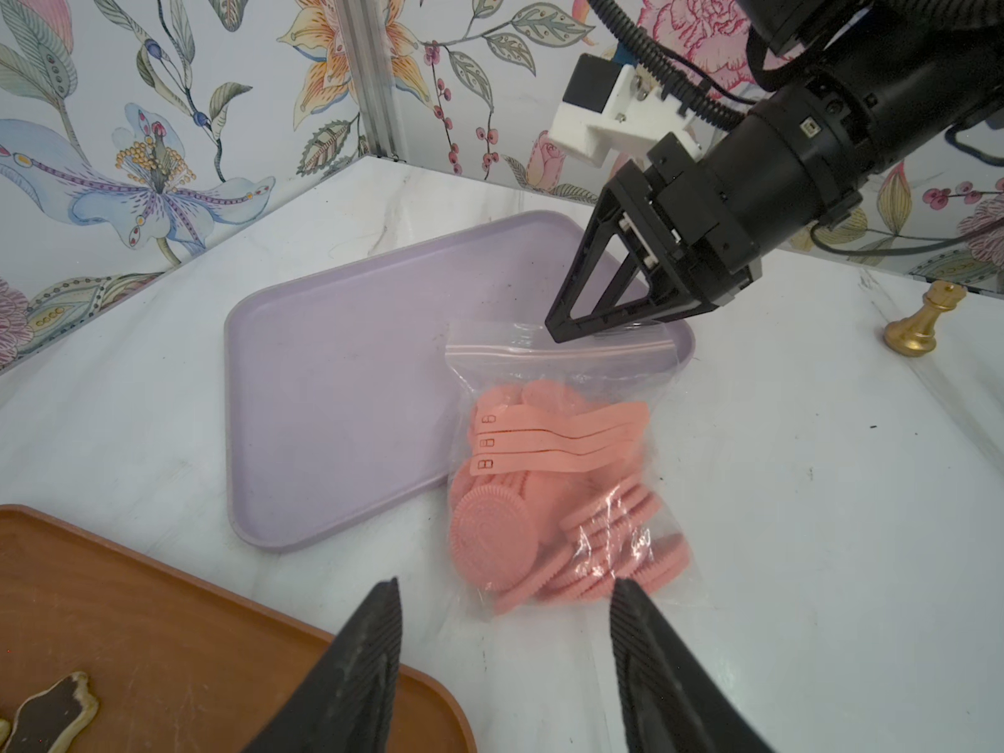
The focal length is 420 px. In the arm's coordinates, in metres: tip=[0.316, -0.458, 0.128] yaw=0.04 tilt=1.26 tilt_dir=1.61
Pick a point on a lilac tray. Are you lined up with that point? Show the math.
Lilac tray: pixel (336, 391)
Spot straight below the gripper: (516, 705)
Offset right in the picture ≈ -0.119 m
Offset up in the picture ≈ 0.162 m
Picture right, in the arm's axes = (cos(yaw), sin(yaw)) = (cos(0.04), sin(0.04)) = (0.999, 0.040)
Picture up, in the arm's axes = (-sin(yaw), cos(yaw)) = (-0.040, 0.999)
Move = offset right × picture right + offset up × picture up = -0.119 × (0.999, 0.040) + 0.162 × (-0.040, 0.999) = (-0.125, 0.157) m
Target = tip + move = (0.316, -0.458) + (-0.125, 0.157) = (0.191, -0.301) m
Length of the move = √((-0.125)² + 0.157²) = 0.201 m
Lined up (within 0.02 m)? 0.201 ≥ 0.02, so no
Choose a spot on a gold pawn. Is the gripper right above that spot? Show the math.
Gold pawn: pixel (919, 322)
Spot straight below the gripper: (516, 705)
Offset right in the picture ≈ 0.280 m
Offset up in the picture ≈ 0.191 m
Picture right, in the arm's axes = (cos(yaw), sin(yaw)) = (cos(0.04), sin(0.04)) = (0.999, 0.040)
Picture up, in the arm's axes = (-sin(yaw), cos(yaw)) = (-0.040, 0.999)
Move = offset right × picture right + offset up × picture up = 0.280 × (0.999, 0.040) + 0.191 × (-0.040, 0.999) = (0.272, 0.202) m
Target = tip + move = (0.316, -0.458) + (0.272, 0.202) = (0.588, -0.256) m
Length of the move = √(0.272² + 0.202²) = 0.339 m
Lined up (within 0.02 m)? 0.339 ≥ 0.02, so no
